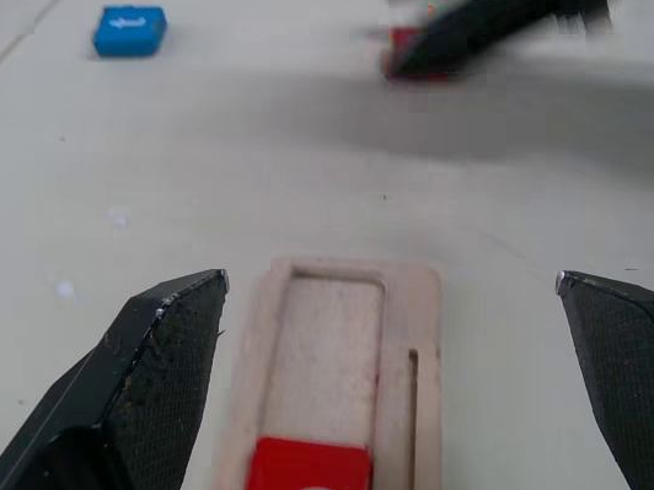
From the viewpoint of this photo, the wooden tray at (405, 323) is 16 centimetres away.
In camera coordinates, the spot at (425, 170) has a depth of 20 centimetres.
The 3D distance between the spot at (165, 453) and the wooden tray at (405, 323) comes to 10 centimetres.
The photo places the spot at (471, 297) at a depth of 16 centimetres.
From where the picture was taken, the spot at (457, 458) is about 13 centimetres away.
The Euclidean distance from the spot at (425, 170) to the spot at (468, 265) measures 5 centimetres.
